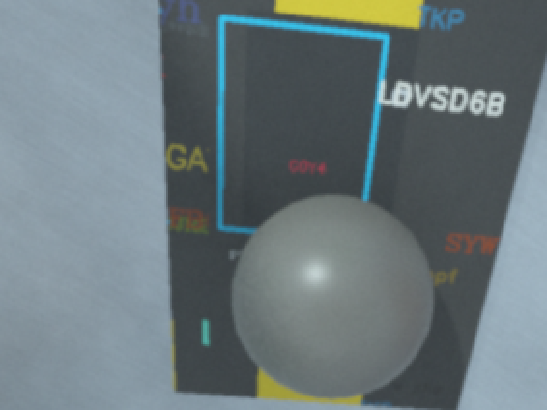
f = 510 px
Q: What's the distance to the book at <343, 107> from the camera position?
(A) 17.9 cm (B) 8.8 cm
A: A
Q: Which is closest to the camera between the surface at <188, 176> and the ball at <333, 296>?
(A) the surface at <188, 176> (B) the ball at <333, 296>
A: B
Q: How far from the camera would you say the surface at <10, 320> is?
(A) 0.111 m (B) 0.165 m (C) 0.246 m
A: C
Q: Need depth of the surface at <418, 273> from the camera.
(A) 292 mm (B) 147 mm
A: B
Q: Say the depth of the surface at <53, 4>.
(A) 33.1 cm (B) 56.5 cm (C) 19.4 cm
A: C
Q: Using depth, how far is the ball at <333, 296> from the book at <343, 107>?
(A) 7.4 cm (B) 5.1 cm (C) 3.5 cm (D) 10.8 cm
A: A
